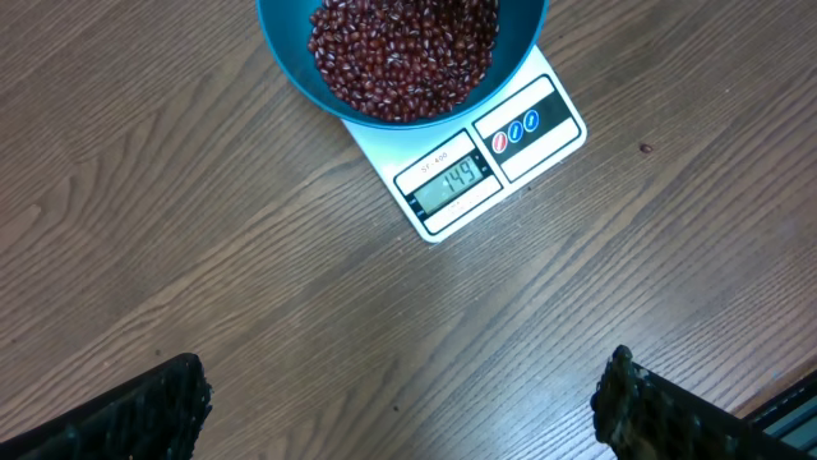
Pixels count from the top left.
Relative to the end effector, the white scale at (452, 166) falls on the right.
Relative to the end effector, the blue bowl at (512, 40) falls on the right.
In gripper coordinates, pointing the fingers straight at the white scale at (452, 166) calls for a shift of 3.3 cm to the right and 2.4 cm down.
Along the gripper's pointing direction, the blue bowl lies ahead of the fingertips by 22.4 cm.
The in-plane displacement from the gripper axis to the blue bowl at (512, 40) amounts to 6.7 cm to the right and 6.5 cm up.
